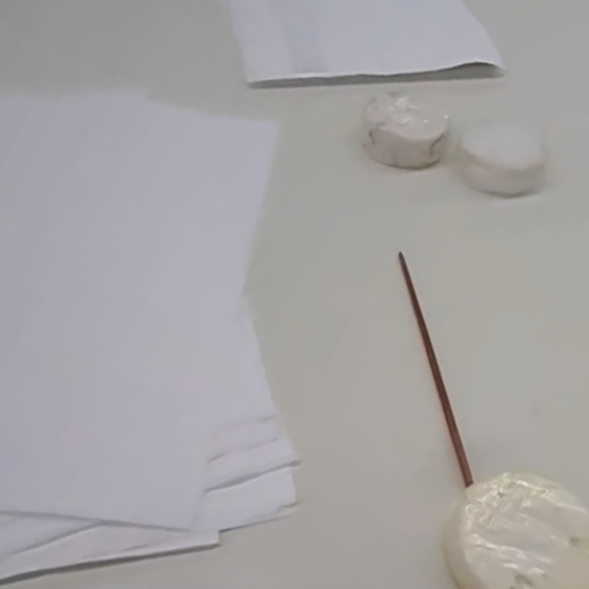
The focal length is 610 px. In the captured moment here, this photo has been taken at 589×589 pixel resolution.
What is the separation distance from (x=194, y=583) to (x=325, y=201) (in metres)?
0.354

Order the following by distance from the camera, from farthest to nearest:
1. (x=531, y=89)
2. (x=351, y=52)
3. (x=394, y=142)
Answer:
(x=351, y=52)
(x=531, y=89)
(x=394, y=142)

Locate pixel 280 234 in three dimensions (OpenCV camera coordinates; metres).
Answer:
(-0.012, -0.055, 0.570)

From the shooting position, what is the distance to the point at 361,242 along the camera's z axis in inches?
22.49

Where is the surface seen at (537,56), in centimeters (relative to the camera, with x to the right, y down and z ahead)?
(33.9, -32.9, 85.2)

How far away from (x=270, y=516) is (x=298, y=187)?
1.041 feet

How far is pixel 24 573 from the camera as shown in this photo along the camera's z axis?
380mm

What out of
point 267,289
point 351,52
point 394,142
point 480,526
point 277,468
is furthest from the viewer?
point 351,52

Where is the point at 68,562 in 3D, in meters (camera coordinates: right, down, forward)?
(-0.140, 0.168, 0.385)

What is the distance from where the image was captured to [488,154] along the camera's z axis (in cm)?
66.8

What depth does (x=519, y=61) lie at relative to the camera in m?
0.842

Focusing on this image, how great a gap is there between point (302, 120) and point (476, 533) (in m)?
0.485

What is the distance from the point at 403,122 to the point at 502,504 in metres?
0.433

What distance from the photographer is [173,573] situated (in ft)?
1.270

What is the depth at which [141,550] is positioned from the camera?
39.1 cm

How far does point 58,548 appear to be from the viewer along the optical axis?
389 millimetres

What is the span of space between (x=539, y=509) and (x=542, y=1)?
0.851m

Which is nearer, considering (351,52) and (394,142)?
(394,142)

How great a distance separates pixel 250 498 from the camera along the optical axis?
1.372 ft

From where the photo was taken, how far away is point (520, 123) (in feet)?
2.291

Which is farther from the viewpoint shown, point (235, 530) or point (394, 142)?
point (394, 142)

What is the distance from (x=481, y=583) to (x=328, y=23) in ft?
2.433

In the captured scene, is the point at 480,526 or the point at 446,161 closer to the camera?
the point at 480,526
